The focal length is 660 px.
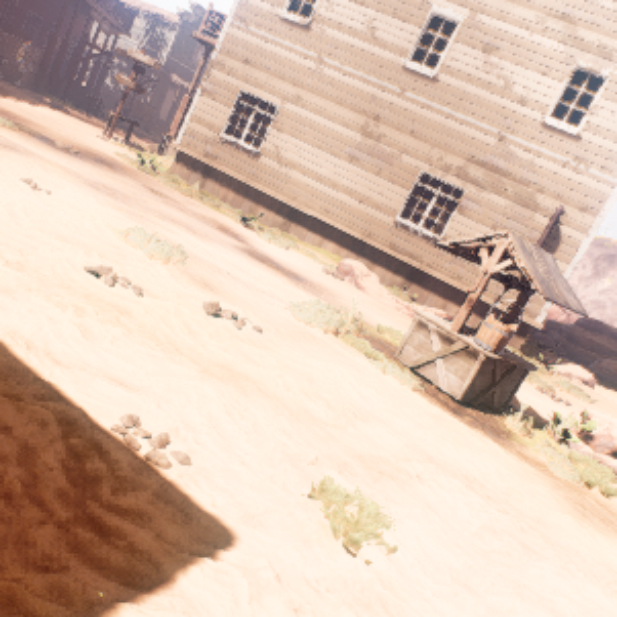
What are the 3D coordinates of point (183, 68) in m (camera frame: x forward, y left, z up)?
(46.60, 9.11, 17.04)

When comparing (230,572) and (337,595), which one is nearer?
(230,572)

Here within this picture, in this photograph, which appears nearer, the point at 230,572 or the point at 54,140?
the point at 230,572

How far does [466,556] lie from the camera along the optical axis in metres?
4.54

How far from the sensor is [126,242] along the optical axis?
846 centimetres

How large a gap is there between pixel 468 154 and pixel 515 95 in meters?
1.85

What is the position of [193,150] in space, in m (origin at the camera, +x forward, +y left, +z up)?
(20.54, 3.70, 4.95)

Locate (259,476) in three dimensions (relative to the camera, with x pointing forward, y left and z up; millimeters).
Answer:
(4141, 330, -1076)

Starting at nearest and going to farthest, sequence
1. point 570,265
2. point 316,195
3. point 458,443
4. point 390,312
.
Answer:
1. point 458,443
2. point 390,312
3. point 570,265
4. point 316,195

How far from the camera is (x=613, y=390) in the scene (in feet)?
70.7

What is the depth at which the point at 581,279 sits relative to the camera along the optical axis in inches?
2282

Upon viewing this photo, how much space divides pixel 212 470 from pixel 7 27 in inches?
1256

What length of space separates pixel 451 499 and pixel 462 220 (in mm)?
14102

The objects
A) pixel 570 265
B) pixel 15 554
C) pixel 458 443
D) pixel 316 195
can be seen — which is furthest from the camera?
pixel 316 195

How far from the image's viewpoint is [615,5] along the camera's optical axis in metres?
17.4

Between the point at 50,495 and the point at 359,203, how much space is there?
670 inches

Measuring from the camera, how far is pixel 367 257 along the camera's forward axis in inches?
765

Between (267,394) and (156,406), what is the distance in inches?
57.0

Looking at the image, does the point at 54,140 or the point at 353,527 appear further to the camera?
the point at 54,140

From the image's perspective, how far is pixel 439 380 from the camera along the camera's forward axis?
31.2 ft

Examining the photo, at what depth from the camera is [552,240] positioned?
18.0 metres

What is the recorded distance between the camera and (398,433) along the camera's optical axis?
20.9 feet

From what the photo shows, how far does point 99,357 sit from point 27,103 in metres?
20.9
